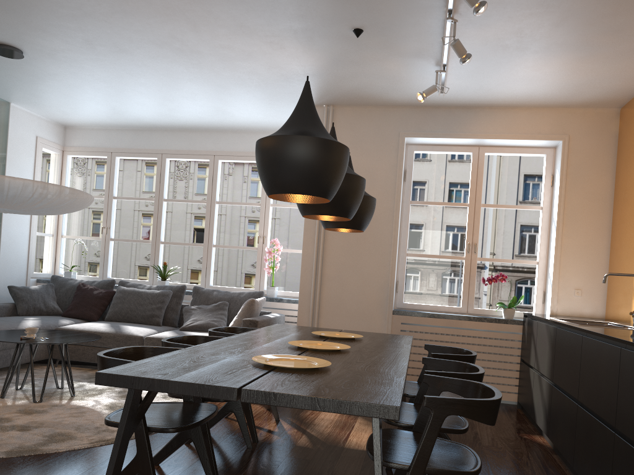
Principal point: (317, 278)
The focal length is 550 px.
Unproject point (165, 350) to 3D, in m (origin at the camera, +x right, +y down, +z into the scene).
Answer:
(-0.76, 0.36, 2.75)

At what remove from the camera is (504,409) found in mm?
4962

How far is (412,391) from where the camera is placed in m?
3.43

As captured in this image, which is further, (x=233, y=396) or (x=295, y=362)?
(x=295, y=362)

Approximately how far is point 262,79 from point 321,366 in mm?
3314

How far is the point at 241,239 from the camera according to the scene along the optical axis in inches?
2462

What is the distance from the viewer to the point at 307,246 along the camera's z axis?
18.0ft

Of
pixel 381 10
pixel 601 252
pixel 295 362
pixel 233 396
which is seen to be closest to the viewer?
pixel 233 396

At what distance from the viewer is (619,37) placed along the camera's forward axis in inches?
141

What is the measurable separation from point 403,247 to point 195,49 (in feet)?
8.71

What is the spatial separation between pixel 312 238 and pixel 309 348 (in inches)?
102

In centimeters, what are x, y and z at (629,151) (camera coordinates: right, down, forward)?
(264, -107, 462)

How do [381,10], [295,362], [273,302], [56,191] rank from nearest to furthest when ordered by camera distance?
1. [295,362]
2. [381,10]
3. [56,191]
4. [273,302]

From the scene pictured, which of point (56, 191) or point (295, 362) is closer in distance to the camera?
point (295, 362)

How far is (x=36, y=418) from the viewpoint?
3.62 meters

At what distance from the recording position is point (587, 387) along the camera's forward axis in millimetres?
3033

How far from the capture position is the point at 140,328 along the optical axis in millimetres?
5531

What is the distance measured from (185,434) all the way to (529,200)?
5227cm

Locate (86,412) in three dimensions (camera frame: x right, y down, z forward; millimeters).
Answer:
(-1617, 942, 3838)

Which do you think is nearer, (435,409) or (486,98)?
(435,409)

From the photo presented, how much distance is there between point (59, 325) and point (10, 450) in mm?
2723

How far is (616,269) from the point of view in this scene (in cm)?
475

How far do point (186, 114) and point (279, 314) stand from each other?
2469 mm
